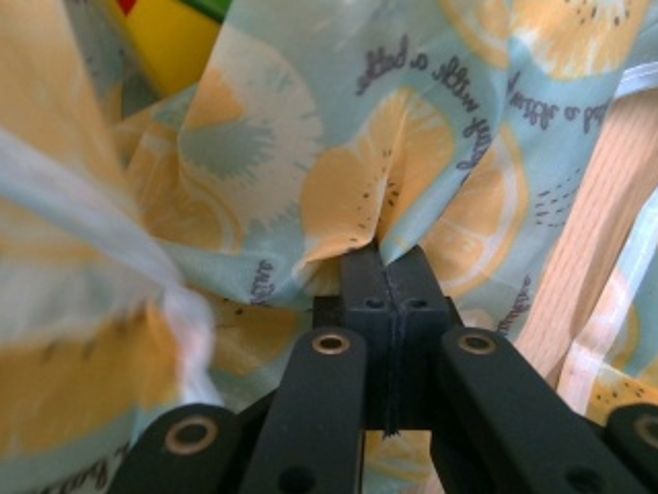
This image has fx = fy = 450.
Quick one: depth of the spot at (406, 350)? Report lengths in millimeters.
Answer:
Roughly 84 millimeters.
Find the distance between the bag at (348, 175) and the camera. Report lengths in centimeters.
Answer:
About 9.1 centimeters.
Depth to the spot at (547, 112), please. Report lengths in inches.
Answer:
The spot at (547, 112) sits about 3.9 inches away.
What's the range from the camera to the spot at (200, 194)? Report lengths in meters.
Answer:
About 0.093 meters from the camera.
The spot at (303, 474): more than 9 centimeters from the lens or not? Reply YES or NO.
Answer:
NO
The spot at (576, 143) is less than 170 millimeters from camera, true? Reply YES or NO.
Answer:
YES
